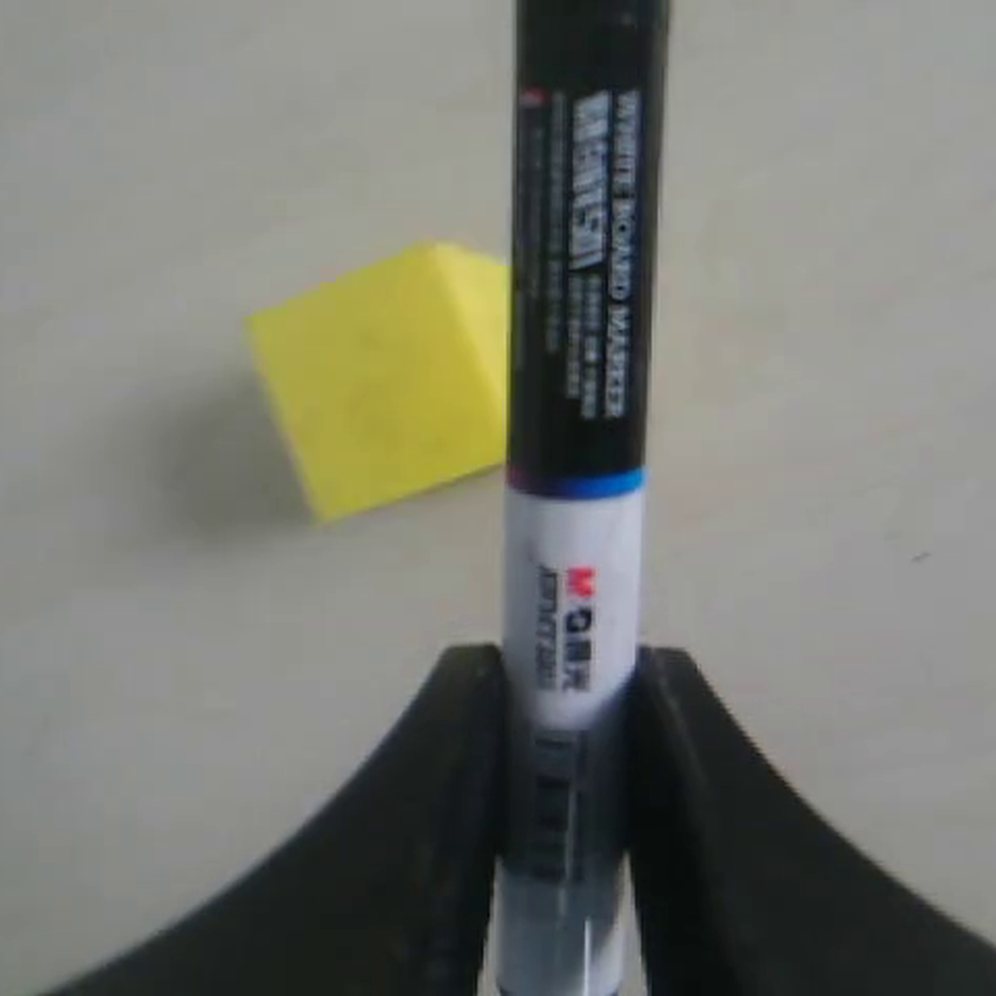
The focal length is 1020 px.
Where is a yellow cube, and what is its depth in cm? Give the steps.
Position in the image: (382, 364)
Endpoints: (365, 269), (440, 482)
Size in the image = √((440 - 365)² + (482 - 269)²) = 226 px
True size ≈ 5.9 cm
Distance = focal length × true size / size in the image = 1020 × 5.9 / 226 = 26.6 cm
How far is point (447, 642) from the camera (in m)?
0.33
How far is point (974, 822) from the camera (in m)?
0.29
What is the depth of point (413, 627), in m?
0.33
